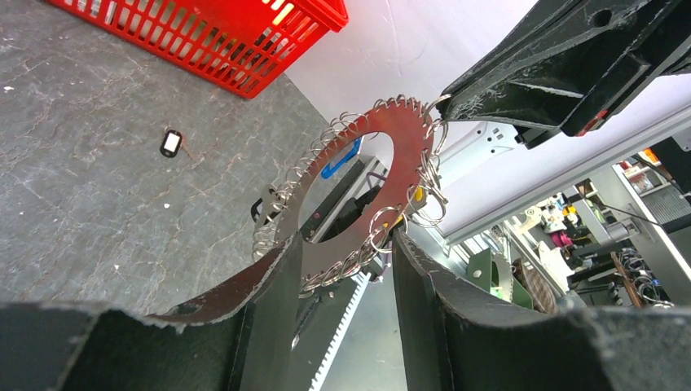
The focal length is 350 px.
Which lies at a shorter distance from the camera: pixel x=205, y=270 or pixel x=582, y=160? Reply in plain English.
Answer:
Of pixel x=582, y=160 and pixel x=205, y=270, the one nearer the lens is pixel x=205, y=270.
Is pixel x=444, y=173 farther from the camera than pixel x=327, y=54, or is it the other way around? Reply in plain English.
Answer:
In this photo, of pixel x=444, y=173 and pixel x=327, y=54, the more distant one is pixel x=327, y=54.
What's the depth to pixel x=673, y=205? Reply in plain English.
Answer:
In camera coordinates, pixel x=673, y=205 has a depth of 150.2 in.
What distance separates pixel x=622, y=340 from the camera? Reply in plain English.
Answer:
Seen from the camera, pixel x=622, y=340 lies at a depth of 1.2 in.
